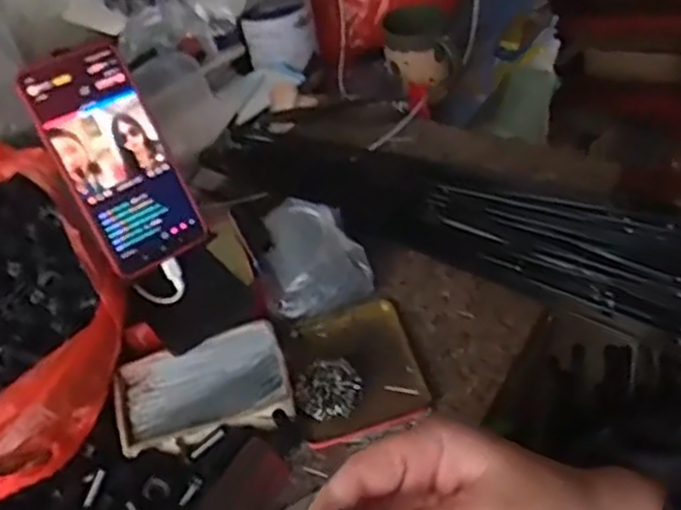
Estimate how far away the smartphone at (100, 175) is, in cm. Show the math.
Edges: (57, 55), (168, 258)
Actual size across the view ≈ 17.1 cm
Size in the image = √((168 - 57)² + (258 - 55)²) = 231 px
Focal length ≈ 720 px
Depth = focal length · actual size / size in the image = 720 · 17.1 / 231 = 53.3 cm
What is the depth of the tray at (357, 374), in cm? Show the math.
Edges: (294, 418), (423, 375)
Actual size across the view ≈ 10.9 cm
Size in the image = √((423 - 294)² + (418 - 375)²) = 136 px
Depth = focal length · actual size / size in the image = 720 · 10.9 / 136 = 57.7 cm
